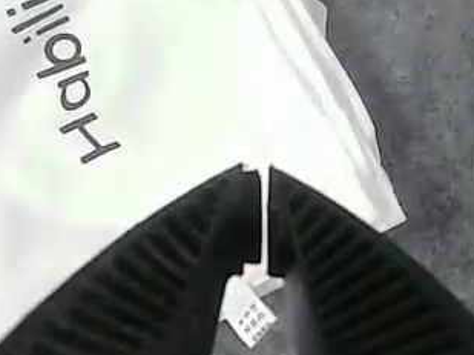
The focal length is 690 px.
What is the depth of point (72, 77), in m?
0.25
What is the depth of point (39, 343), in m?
0.09
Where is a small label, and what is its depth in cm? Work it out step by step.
Pixel: (247, 314)
Endpoints: (229, 323), (258, 298)
Size in the image = √((258 - 229)² + (323 - 298)²) = 38 px
Actual size ≈ 1.3 cm
Distance from the camera = focal length · actual size / size in the image = 690 · 1.3 / 38 = 23.6 cm
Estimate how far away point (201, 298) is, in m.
0.10
